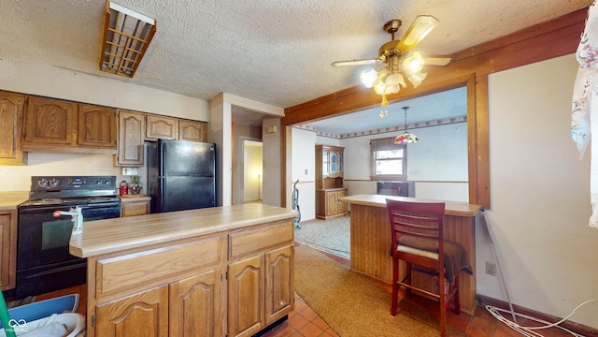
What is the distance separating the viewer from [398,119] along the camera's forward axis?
17.3 ft

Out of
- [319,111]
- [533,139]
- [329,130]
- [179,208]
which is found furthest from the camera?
[329,130]

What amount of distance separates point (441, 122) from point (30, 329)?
665cm

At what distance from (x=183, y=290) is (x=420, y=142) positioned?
590 cm

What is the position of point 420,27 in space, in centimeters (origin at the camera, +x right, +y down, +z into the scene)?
(80, -93, 145)

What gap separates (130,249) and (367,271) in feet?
7.95

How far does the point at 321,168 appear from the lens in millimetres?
6043

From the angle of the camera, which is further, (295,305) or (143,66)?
(143,66)

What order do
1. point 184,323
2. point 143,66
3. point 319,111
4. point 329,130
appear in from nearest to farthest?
point 184,323 < point 143,66 < point 319,111 < point 329,130

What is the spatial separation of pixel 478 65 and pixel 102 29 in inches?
138

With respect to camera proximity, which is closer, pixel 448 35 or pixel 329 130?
pixel 448 35

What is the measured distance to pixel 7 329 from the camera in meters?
0.85

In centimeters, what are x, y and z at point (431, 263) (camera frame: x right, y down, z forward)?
(104, 75, 173)

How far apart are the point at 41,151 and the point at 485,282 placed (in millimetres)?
4907

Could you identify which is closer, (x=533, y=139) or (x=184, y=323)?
(x=184, y=323)

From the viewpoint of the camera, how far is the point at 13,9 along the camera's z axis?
1671 millimetres

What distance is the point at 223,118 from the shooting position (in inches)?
133

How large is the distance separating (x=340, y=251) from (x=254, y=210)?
206 cm

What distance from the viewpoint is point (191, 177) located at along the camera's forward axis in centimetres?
313

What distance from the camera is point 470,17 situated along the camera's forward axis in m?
1.78

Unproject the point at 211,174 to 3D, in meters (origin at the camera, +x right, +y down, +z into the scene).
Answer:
(-1.32, 0.09, 3.33)

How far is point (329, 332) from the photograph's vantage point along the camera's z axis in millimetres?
1721

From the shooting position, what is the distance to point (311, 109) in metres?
3.80
